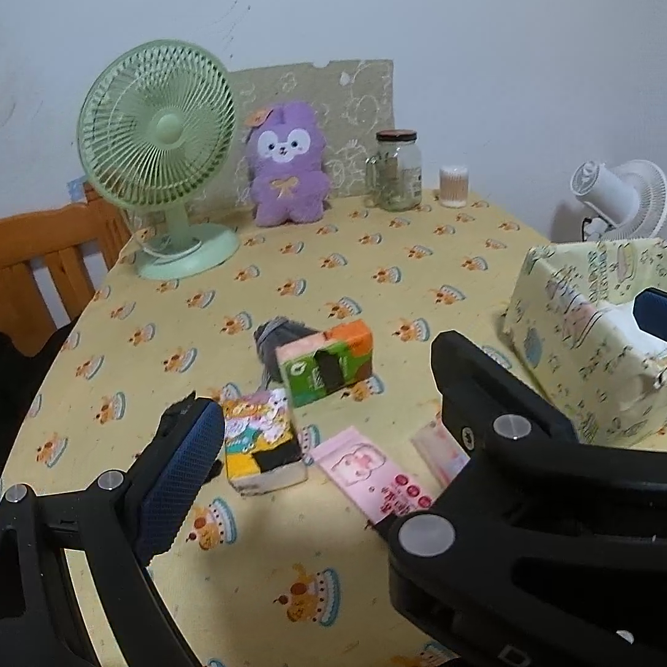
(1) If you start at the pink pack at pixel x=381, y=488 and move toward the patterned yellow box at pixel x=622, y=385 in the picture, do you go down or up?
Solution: Up.
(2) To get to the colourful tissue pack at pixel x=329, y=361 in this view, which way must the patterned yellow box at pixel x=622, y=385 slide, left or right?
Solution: Left.
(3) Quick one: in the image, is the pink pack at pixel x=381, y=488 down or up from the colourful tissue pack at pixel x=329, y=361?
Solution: Down.
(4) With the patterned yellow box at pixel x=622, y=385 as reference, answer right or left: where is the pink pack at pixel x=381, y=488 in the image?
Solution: Left.
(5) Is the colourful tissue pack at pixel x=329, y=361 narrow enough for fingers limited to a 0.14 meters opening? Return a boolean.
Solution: True
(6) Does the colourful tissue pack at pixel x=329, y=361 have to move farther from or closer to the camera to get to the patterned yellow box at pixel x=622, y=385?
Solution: Closer.
